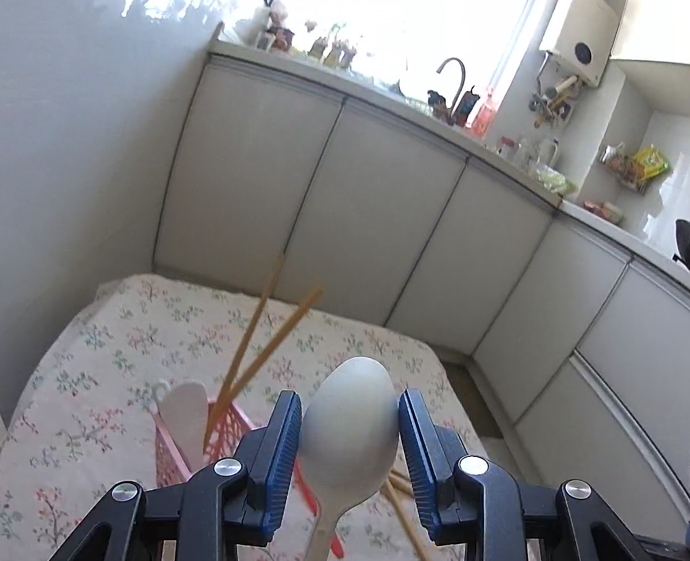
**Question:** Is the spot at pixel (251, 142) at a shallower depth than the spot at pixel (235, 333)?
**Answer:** No

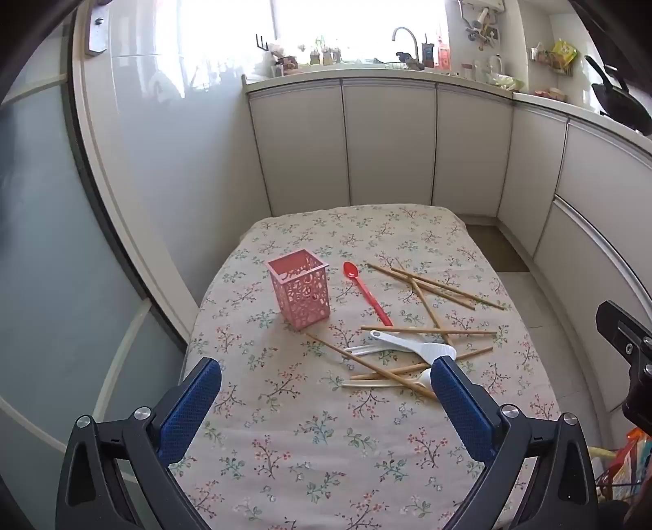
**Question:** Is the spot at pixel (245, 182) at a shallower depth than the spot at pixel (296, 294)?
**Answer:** No

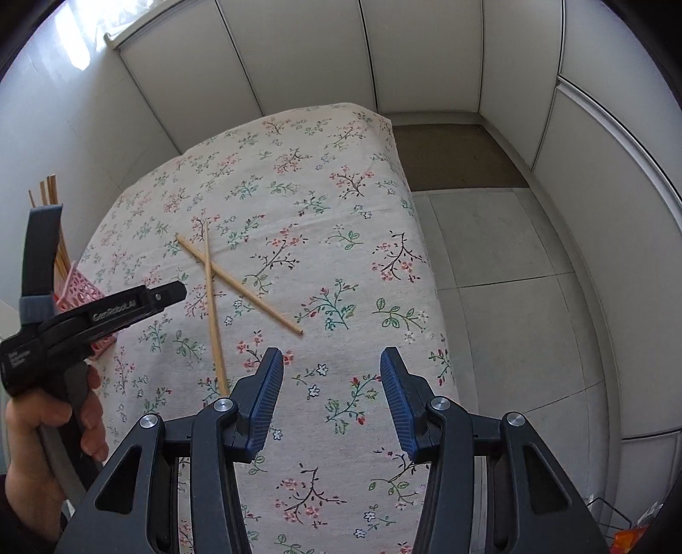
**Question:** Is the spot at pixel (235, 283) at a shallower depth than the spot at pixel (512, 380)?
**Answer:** Yes

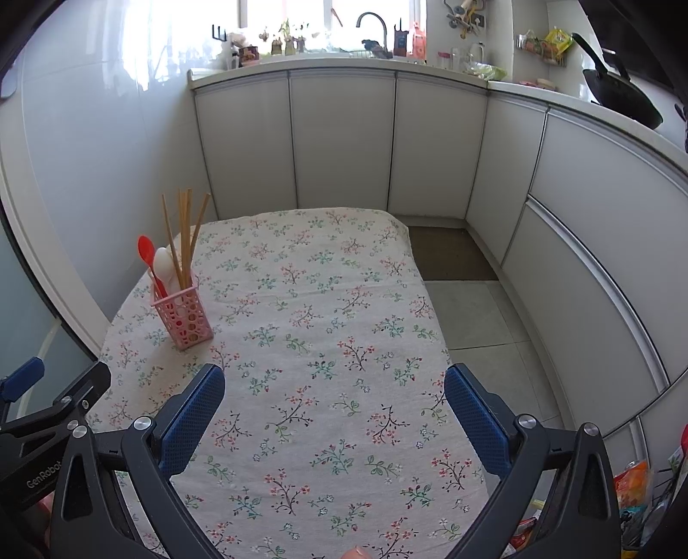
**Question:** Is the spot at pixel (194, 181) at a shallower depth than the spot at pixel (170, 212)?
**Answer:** No

